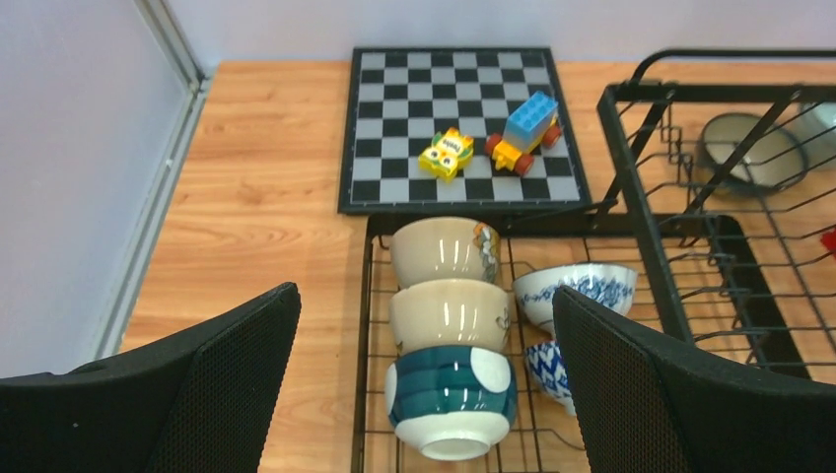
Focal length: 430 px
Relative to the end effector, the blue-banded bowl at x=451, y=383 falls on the right.
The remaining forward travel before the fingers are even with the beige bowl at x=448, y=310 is 0.101 metres.
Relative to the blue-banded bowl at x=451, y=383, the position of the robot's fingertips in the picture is higher.
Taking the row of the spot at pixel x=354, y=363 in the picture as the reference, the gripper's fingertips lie above it.
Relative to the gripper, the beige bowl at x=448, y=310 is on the right.
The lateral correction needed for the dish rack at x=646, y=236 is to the right.
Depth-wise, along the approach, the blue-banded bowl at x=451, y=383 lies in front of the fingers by 0.042 metres.
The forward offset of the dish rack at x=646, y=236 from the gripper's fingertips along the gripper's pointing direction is 0.078 metres.
